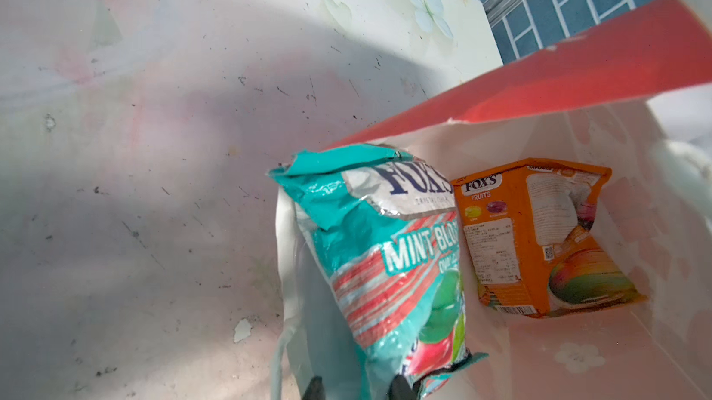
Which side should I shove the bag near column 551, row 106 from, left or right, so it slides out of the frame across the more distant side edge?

right

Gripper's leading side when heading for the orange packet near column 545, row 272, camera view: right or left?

right

